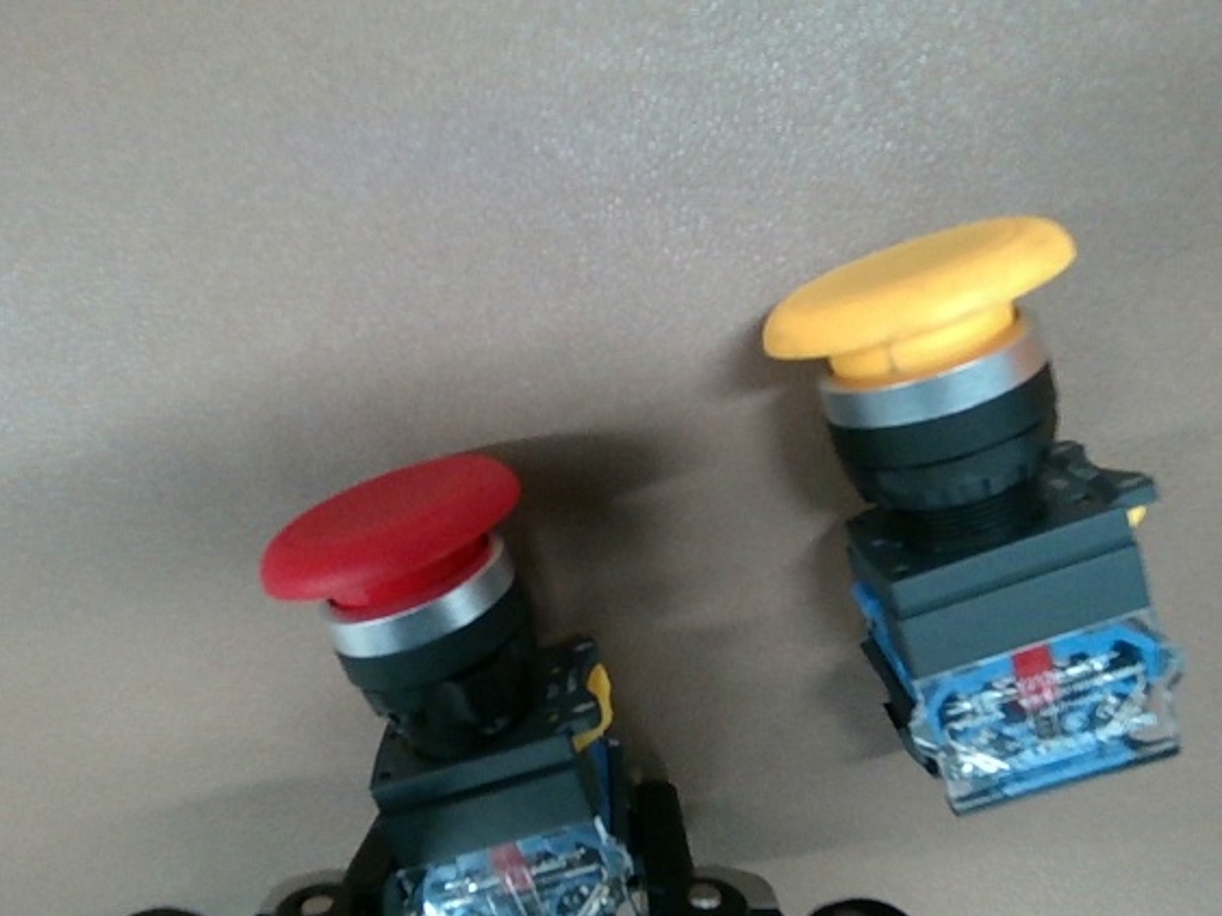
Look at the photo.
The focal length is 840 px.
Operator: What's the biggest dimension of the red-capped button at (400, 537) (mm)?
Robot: 37 mm end to end.
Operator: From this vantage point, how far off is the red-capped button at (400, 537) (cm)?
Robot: It's roughly 11.3 cm from the lens.
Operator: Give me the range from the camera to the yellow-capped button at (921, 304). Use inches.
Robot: 3.8 in.
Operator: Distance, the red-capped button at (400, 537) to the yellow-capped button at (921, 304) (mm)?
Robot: About 71 mm apart.
